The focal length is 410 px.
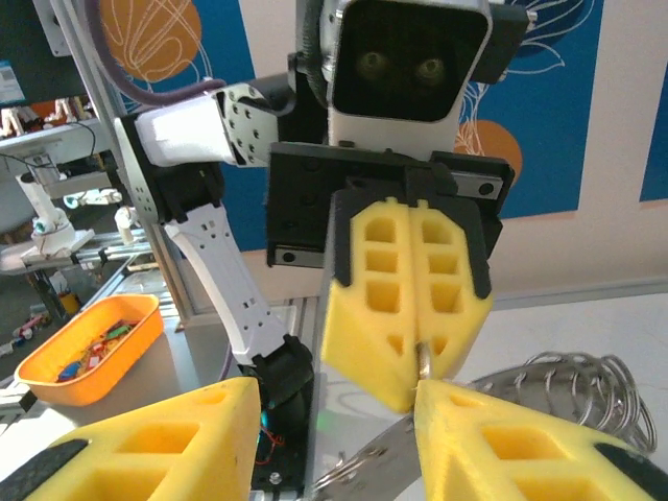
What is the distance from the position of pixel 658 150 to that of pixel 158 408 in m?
0.89

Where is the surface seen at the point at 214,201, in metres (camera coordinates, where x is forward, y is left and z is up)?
(0.487, 0.140, 0.058)

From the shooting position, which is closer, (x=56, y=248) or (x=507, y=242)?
(x=507, y=242)

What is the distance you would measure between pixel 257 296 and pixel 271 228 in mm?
345

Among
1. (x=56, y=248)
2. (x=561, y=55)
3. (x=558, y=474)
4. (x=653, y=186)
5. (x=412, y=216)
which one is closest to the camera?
(x=558, y=474)

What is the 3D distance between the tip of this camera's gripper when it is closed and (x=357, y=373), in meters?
0.03

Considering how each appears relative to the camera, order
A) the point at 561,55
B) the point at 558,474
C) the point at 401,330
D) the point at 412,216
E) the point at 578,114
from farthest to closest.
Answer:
the point at 578,114 > the point at 561,55 > the point at 412,216 > the point at 401,330 > the point at 558,474

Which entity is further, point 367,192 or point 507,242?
point 507,242

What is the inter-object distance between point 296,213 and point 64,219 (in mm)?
1345

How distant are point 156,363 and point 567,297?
77.1cm

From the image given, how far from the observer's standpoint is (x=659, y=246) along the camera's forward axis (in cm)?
78.6

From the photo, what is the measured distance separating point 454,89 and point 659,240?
880 millimetres

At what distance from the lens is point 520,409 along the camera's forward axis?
0.245 feet

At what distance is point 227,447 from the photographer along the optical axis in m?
0.07

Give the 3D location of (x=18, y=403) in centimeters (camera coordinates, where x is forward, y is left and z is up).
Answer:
(68.6, 53.0, -25.8)

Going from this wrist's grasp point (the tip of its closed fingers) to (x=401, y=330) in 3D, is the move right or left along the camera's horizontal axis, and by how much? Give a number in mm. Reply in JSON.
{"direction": "right", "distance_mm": 18}

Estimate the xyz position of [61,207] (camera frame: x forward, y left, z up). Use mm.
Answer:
(1249, 833, 133)

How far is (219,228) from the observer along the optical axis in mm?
488

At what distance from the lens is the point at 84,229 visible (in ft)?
4.47

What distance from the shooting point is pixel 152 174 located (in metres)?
0.44

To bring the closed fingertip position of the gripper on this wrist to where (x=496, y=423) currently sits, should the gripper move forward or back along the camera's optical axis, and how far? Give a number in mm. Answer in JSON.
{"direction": "back", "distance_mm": 23}

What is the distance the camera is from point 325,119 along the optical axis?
0.26 m

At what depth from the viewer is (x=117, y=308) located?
2.820 ft

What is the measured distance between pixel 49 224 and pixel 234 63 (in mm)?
890

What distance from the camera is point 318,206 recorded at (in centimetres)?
16.4

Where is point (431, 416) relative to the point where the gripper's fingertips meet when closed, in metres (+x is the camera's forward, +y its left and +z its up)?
(-0.013, -0.018, 0.001)
